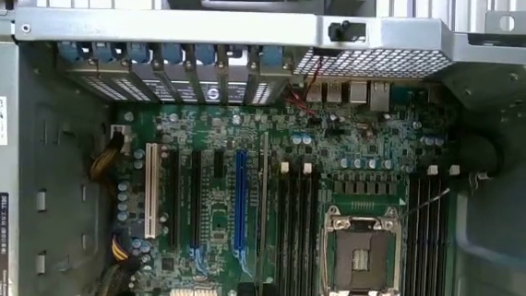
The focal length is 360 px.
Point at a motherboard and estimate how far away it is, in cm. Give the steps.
Location: (316, 197)
Endpoints: (116, 205), (452, 219)
Span in pixels = √((452 - 116)² + (219 - 205)²) = 336 px
True span ≈ 31.7 cm
Depth = focal length · true span / span in pixels = 360 · 31.7 / 336 = 34.0 cm
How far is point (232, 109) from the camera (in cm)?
34.0
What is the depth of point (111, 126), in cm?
33.6
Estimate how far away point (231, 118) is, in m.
0.340
